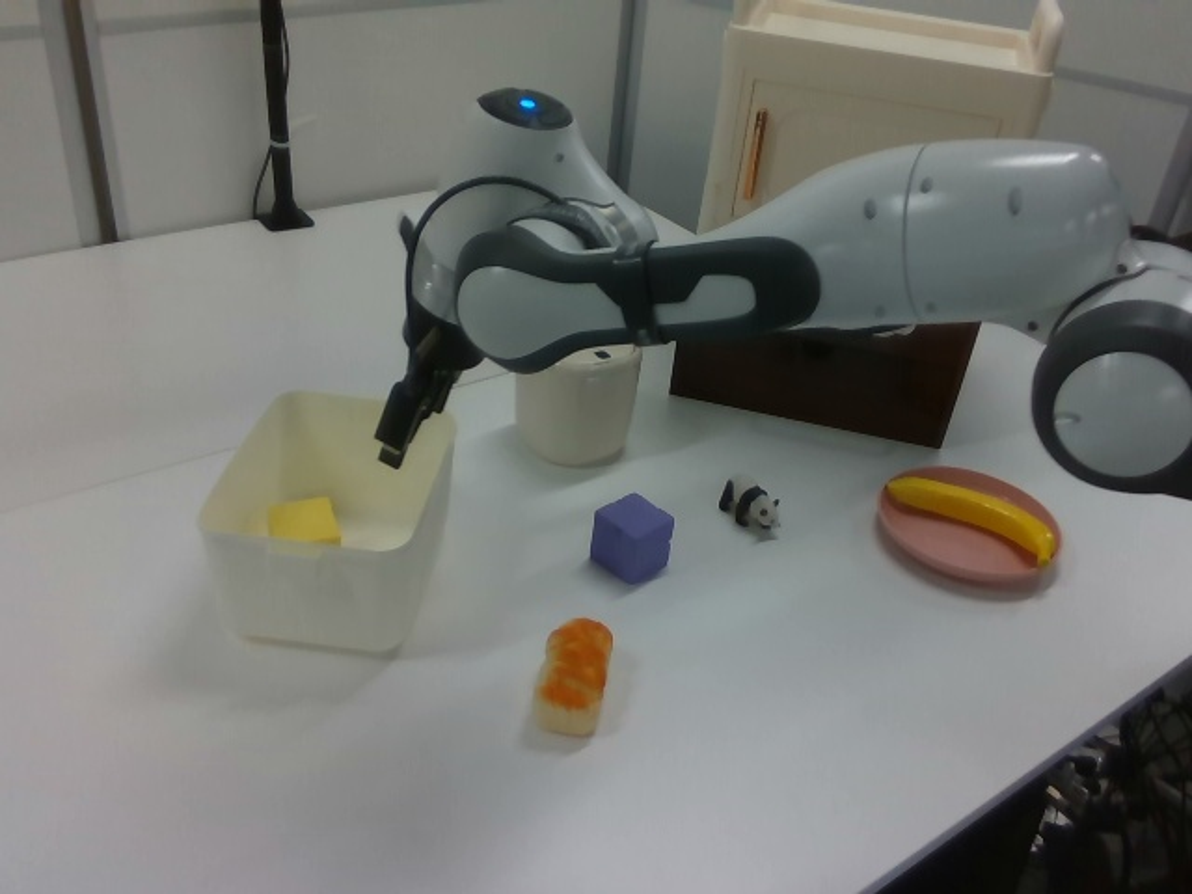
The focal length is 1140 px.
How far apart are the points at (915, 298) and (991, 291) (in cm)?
4.5
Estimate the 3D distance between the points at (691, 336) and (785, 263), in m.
0.077
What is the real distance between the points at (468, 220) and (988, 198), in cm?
37.3
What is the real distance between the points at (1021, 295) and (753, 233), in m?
0.159
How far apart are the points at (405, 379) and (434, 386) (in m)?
0.027
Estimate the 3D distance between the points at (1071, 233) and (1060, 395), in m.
0.095
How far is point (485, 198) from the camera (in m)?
0.822
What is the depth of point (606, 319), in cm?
73.1
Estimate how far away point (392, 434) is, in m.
0.958
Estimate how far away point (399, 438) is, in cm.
95.2
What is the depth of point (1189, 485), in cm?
59.3
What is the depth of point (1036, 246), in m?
0.632
